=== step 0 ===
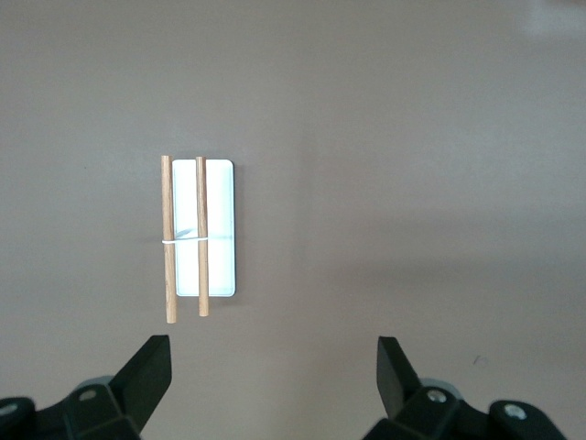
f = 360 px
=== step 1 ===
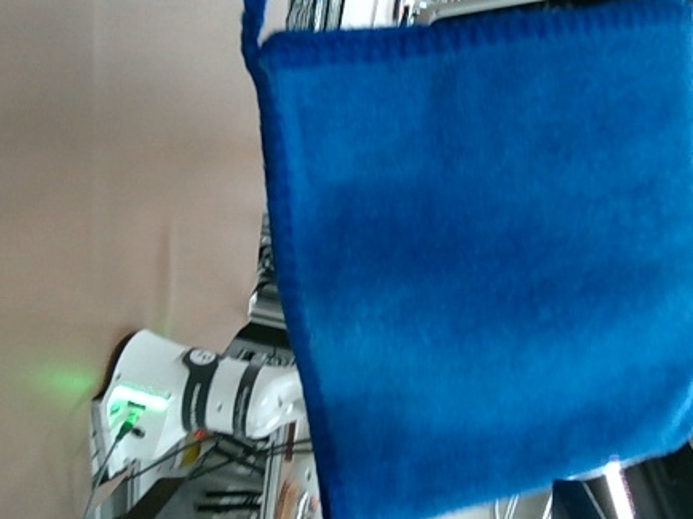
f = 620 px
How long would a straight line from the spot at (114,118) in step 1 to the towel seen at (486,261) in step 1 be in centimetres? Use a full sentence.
The actual distance between the spot at (114,118) in step 1 and the towel seen at (486,261) in step 1 is close to 75 centimeters.
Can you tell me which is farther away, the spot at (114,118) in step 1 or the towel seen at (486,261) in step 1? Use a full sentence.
Measured from the camera, the farther of the spot at (114,118) in step 1 and the towel seen at (486,261) in step 1 is the spot at (114,118) in step 1.
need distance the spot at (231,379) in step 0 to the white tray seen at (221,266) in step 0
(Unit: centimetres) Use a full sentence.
Measured in 3D, the distance from the spot at (231,379) in step 0 to the white tray seen at (221,266) in step 0 is 21 centimeters.
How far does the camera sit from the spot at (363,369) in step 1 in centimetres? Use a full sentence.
The distance between the lens and the spot at (363,369) in step 1 is 17 centimeters.
